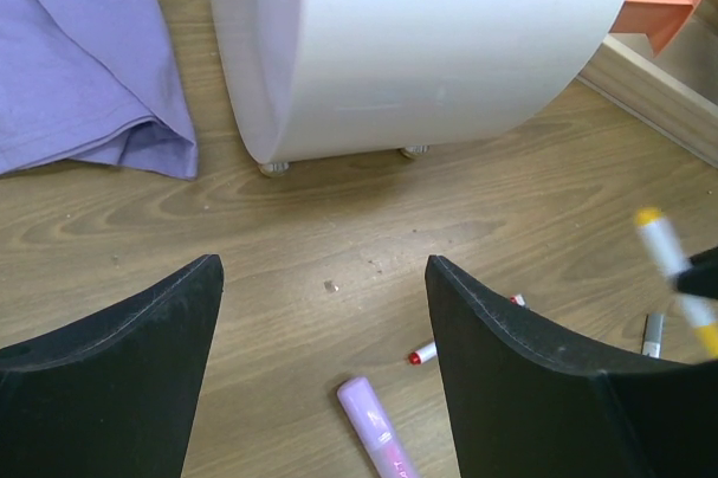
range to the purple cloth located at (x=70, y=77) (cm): 30.6
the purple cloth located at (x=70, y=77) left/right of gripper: left
